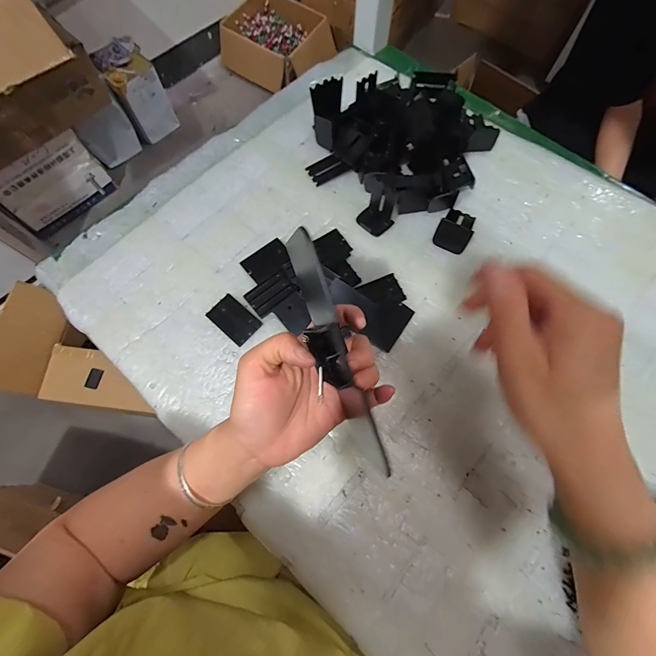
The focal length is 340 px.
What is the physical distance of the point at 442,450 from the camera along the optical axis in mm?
332

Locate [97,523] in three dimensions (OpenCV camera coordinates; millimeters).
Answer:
(-185, 156, 274)

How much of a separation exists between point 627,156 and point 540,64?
4.548 ft

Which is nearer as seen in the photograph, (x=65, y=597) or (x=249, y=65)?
(x=65, y=597)

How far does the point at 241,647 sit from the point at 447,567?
0.181 m

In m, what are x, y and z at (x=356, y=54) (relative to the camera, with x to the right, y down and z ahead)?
(0.044, -0.419, 0.524)

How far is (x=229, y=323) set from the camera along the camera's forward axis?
0.374 meters

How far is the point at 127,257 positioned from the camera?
0.403 metres

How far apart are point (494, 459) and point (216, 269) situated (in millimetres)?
354

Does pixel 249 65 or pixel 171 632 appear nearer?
pixel 171 632

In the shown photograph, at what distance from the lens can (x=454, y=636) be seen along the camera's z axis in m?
0.284

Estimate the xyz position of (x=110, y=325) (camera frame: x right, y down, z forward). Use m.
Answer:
(-0.238, -0.003, 0.374)

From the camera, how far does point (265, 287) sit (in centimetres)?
38.3

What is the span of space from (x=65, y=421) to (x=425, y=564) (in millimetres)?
1227

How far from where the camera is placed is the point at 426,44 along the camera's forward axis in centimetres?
175.3

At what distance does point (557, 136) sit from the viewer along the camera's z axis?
0.745 m

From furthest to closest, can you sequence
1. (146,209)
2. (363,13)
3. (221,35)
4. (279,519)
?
(221,35) → (363,13) → (146,209) → (279,519)

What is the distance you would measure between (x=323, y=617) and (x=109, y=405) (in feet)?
3.520

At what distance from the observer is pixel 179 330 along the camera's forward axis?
1.221ft

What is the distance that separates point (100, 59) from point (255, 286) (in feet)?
4.849

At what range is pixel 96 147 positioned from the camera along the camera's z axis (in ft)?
4.345

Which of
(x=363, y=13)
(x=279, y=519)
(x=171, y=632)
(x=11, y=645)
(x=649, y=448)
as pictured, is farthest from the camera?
(x=363, y=13)

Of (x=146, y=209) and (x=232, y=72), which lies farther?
(x=232, y=72)
